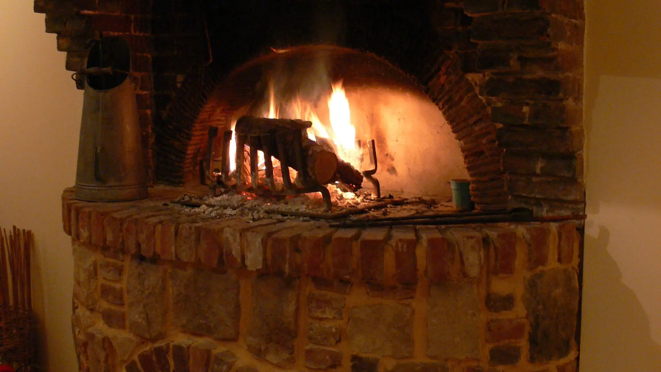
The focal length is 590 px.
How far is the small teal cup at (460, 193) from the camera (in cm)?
250.2
